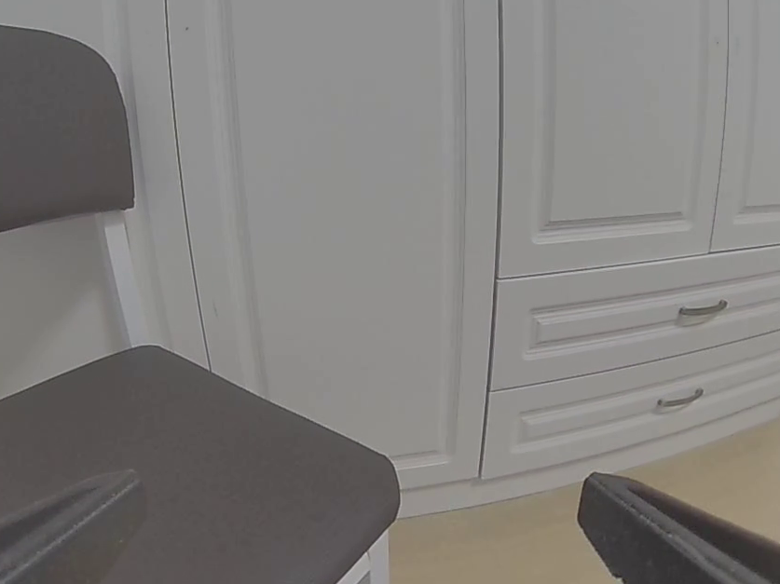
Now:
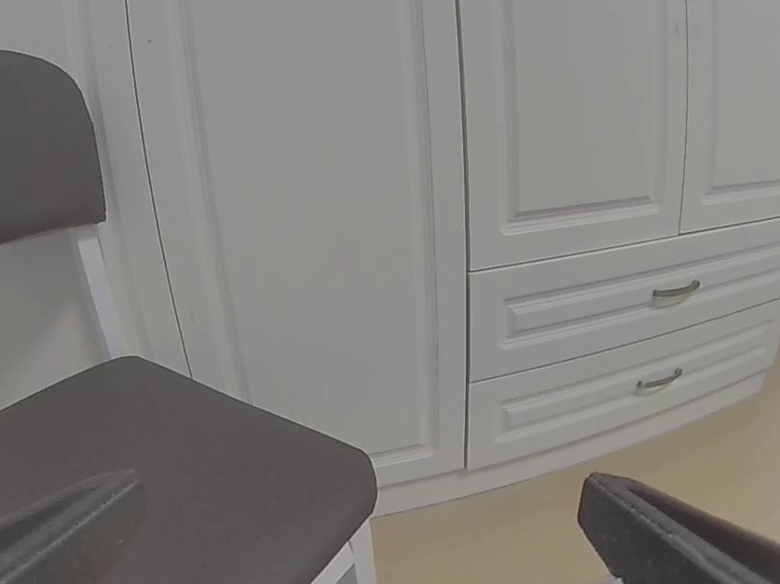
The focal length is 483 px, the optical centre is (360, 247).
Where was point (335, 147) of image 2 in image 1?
[370, 146]
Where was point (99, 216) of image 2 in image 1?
[127, 203]
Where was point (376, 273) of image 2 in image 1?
[404, 275]
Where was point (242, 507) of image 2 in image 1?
[262, 507]
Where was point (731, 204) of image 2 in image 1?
[762, 224]
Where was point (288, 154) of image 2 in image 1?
[321, 150]
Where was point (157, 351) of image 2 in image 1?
[178, 342]
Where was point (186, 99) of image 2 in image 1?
[222, 89]
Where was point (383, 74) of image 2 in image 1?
[421, 75]
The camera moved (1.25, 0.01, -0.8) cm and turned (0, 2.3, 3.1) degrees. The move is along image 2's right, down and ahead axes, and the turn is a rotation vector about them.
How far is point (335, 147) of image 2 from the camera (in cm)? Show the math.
In image 1: (370, 146)
Lens distortion: small
Corrected for the turn = (370, 146) rotated by (0, -2.3, -3.1) degrees = (345, 146)
Shift in x = 345 - 335 = 10 px
Pixels from centre = 345 - 360 = -15 px
Depth = (focal length * move right - pixels from centre * move ahead) / shift = (483 * 1.25 - (-15) * (-0.8)) / 10 = (603.75 - 12) / 10 = 591.75 / 10 = 59.2 cm
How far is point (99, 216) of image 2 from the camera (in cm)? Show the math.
In image 1: (127, 203)
Lens distortion: too large to triangulate
Depth by eye: about 51.0 cm
